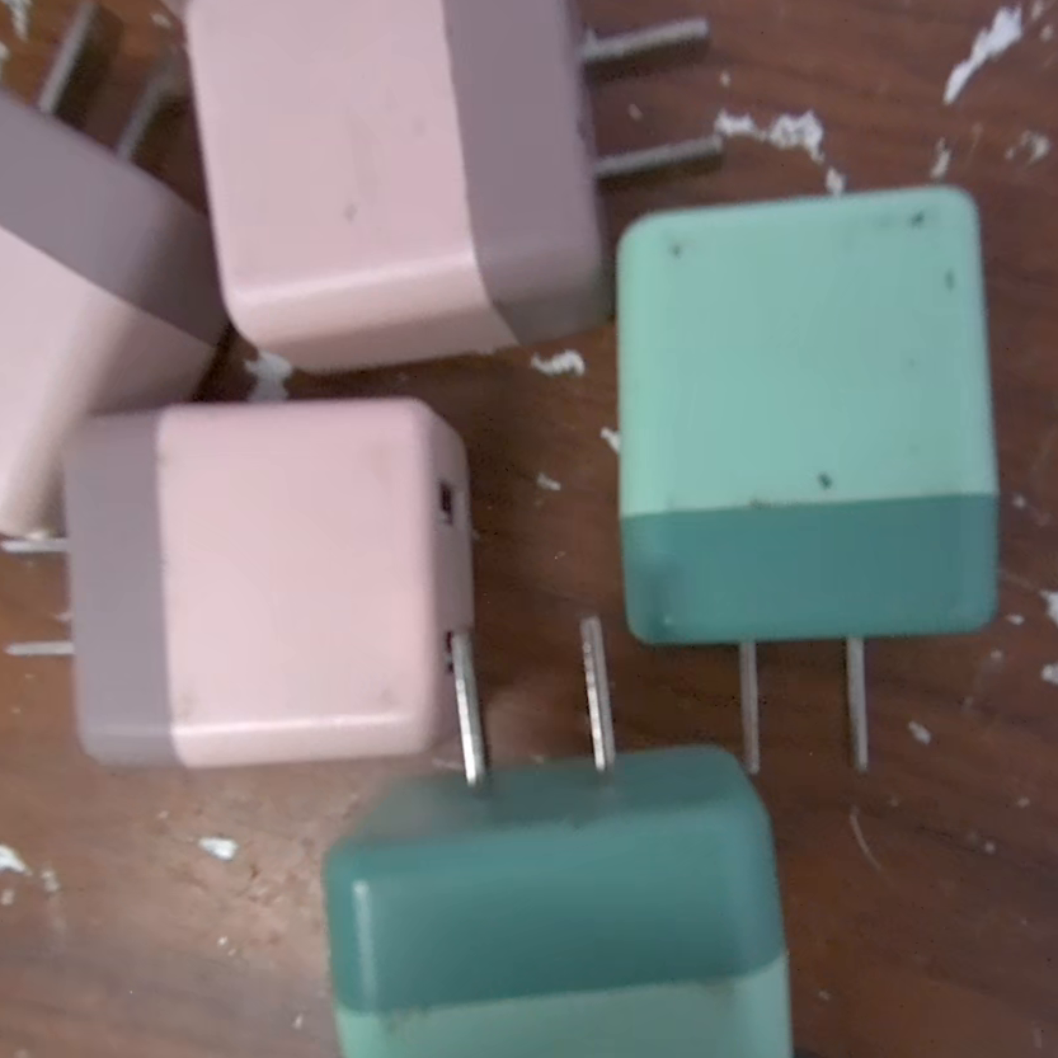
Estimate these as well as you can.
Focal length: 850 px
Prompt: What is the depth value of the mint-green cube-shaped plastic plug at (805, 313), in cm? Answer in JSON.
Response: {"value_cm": 10.0}

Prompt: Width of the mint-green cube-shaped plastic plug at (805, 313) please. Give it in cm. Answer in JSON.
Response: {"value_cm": 4.2}

